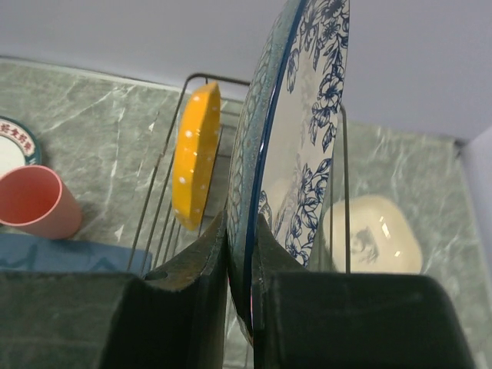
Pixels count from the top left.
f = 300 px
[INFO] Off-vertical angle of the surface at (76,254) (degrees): 87
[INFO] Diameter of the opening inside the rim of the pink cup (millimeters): 72
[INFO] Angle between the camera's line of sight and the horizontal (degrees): 64
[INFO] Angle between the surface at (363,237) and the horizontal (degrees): 1
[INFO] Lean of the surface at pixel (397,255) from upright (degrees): 66
